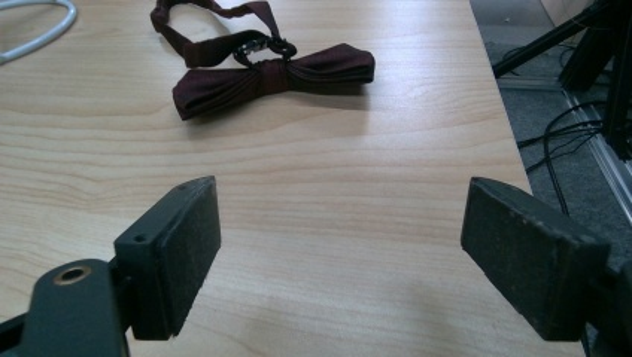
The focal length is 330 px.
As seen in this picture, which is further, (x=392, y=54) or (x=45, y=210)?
(x=392, y=54)

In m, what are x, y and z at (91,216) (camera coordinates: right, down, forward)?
(-0.108, 0.018, 0.155)

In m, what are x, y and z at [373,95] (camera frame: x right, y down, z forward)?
(0.035, -0.050, 0.197)

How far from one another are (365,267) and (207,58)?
0.500ft

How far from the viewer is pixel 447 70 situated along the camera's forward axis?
0.208 m

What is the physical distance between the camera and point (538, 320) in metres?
0.069

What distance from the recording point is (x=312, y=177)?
0.527 feet

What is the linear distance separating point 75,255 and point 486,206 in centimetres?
16.4

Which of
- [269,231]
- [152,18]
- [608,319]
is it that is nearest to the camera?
[608,319]

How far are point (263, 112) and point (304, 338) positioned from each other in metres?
0.129

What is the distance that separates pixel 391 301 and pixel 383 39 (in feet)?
0.624

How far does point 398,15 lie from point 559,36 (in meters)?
1.079

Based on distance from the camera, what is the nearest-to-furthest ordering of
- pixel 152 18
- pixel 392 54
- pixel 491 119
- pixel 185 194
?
pixel 185 194 → pixel 491 119 → pixel 392 54 → pixel 152 18

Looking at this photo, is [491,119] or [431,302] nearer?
[431,302]

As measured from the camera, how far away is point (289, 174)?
16.3 cm

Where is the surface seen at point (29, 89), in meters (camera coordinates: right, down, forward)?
(-0.203, -0.063, 0.229)

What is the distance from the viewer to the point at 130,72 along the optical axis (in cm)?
23.4

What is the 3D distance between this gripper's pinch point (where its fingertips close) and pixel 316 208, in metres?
0.038

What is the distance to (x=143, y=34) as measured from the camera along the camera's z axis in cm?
27.0

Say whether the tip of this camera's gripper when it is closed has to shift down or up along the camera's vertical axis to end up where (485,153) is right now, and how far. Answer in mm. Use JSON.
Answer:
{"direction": "up", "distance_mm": 19}

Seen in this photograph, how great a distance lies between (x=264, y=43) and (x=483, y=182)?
0.159m

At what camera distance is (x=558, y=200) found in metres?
0.926

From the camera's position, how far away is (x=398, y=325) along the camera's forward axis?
4.54 inches

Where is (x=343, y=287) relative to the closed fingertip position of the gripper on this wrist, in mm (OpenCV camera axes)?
(2, 36, 13)

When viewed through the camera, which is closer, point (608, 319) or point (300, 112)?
point (608, 319)

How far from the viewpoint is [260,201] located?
15.4 cm

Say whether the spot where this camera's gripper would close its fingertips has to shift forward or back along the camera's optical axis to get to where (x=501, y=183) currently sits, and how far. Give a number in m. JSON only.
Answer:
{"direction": "back", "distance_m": 0.024}
